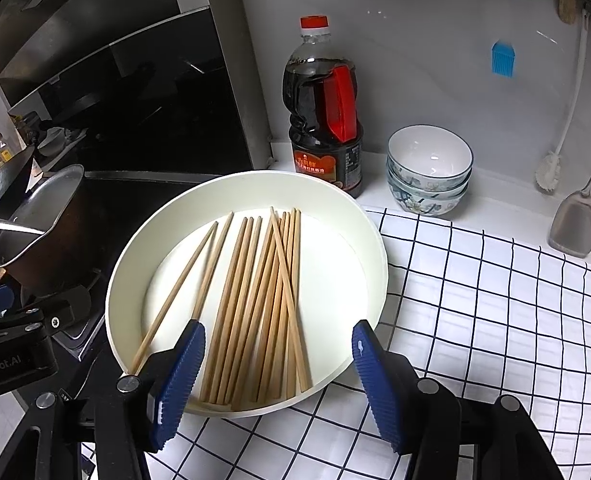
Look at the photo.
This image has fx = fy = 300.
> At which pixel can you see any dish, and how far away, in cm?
(373, 238), 28.6 cm
